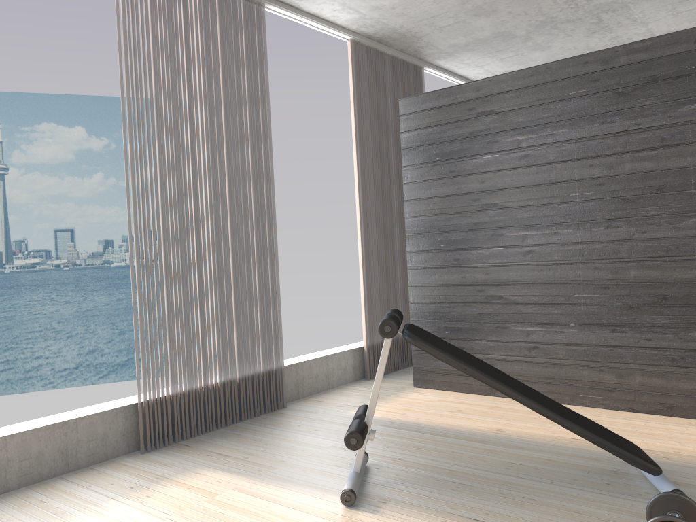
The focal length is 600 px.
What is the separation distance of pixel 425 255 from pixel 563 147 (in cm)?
121

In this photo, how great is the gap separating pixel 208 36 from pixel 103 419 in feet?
7.58

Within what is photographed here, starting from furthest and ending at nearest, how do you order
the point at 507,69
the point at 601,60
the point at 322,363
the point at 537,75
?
the point at 507,69 > the point at 322,363 > the point at 537,75 > the point at 601,60

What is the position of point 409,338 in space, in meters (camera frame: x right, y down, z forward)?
(0.25, 0.32, 2.45)

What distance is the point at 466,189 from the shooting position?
4150mm

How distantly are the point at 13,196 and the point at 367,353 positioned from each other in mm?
29789

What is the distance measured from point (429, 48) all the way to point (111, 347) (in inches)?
1156

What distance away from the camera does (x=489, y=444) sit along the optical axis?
3093 millimetres

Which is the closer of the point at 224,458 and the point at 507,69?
the point at 224,458

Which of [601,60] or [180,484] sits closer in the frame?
[180,484]

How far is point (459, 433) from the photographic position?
10.8 ft

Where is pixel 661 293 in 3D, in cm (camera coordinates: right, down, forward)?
(178, 19, 341)

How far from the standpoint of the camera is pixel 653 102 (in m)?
3.40

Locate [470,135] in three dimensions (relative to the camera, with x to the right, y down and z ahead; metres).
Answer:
(0.84, -0.86, 4.11)

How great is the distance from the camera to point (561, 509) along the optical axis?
2298mm

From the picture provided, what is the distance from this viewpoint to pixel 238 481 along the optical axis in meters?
2.76

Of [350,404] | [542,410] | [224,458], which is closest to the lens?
[542,410]

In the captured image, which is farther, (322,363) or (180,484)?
(322,363)

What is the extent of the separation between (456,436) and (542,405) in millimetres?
964

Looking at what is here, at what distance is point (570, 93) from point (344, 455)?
251 cm

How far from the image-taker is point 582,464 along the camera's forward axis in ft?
9.03

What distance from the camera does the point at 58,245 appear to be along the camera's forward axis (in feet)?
98.6

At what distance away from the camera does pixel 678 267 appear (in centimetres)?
335
